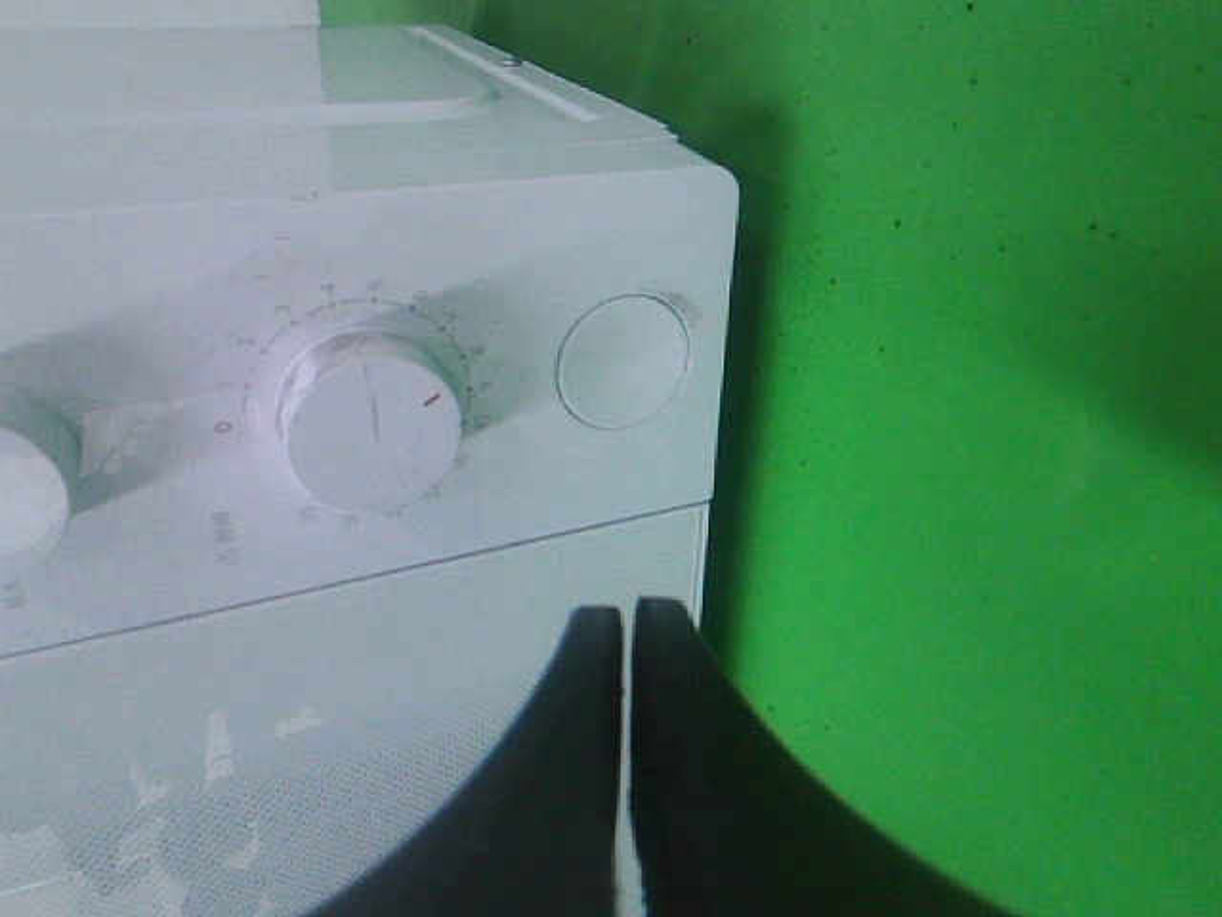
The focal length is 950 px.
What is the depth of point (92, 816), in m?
0.24
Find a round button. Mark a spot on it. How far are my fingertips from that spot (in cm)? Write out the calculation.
Where the fingertips would meet: at (612, 670), depth ≈ 12.0 cm
Round button: at (623, 358), depth ≈ 23.1 cm
Forward = object depth - fingertip depth = 23.1 - 12.0 = 11.1 cm
Right of the fingertips ≈ 0.3 cm
Down from the fingertips ≈ -4.7 cm
Straight-line distance = sqrt(forward^2 + right^2 + down^2) = sqrt(11.1^2 + 0.3^2 + (-4.7)^2) = 12.1 cm
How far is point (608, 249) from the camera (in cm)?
21.8
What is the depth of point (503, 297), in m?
0.21
